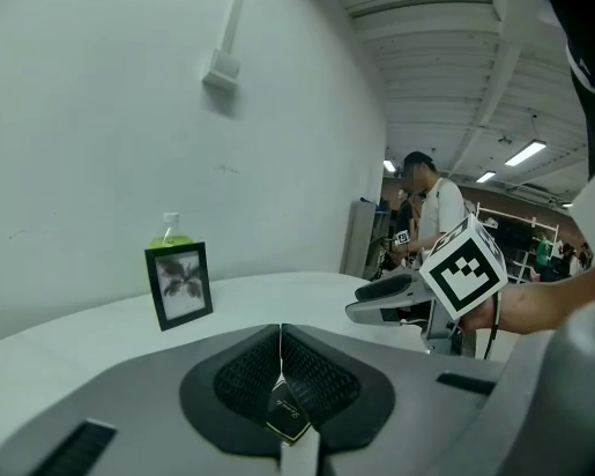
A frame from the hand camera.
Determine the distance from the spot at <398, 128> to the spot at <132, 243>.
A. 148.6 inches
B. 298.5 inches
A
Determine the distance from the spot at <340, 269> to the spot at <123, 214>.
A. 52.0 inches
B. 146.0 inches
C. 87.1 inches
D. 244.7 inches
A
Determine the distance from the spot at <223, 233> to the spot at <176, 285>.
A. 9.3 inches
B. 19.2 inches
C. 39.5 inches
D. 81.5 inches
A
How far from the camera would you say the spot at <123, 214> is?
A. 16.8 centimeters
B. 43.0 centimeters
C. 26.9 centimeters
C
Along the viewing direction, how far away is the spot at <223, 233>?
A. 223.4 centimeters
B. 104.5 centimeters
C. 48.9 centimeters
C
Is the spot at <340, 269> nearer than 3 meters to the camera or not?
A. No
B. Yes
B
